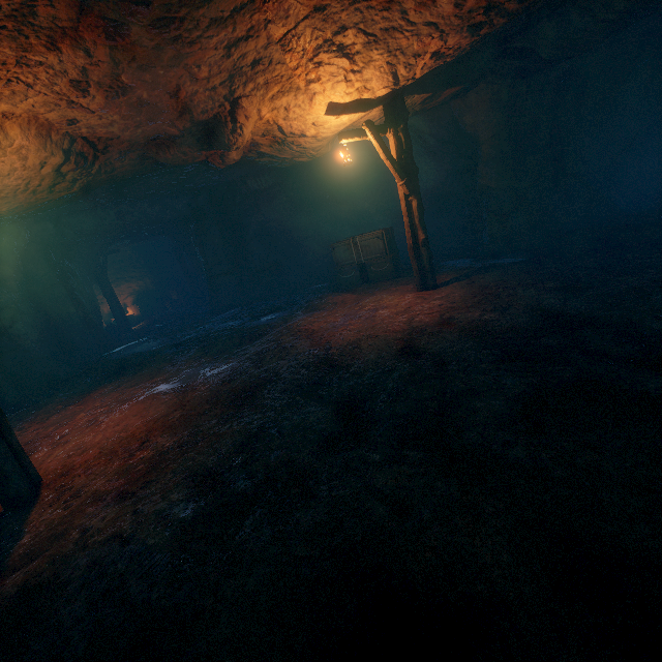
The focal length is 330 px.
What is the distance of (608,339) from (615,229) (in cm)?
679

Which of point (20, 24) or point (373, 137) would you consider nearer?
point (20, 24)

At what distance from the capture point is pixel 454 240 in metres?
13.5

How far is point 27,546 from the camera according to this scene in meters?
3.43

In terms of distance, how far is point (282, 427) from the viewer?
13.8 ft

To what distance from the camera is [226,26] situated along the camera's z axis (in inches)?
192

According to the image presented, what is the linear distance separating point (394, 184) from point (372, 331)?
32.7 ft

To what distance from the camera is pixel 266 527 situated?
2.80m

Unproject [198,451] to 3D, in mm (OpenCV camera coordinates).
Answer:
(-1719, 1559, 4281)

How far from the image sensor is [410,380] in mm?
4410

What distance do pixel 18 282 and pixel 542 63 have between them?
1695 cm

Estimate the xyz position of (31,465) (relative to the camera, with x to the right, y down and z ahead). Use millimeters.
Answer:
(-4121, 1857, 4555)

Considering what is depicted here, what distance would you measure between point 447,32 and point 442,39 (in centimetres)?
20

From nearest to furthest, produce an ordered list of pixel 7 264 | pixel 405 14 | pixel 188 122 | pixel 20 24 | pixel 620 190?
pixel 20 24, pixel 405 14, pixel 188 122, pixel 7 264, pixel 620 190

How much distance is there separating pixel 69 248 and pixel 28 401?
23.0 feet

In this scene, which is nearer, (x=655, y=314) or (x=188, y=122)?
(x=655, y=314)

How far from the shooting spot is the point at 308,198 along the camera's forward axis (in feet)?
50.6

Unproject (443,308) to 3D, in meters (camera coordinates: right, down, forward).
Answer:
(2.42, -0.48, 7.13)

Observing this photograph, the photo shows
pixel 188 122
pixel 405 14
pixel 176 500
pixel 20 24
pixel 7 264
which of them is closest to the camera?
pixel 176 500

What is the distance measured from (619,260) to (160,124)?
1008 cm

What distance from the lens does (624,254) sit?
7.43 meters

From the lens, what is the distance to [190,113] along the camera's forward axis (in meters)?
6.74
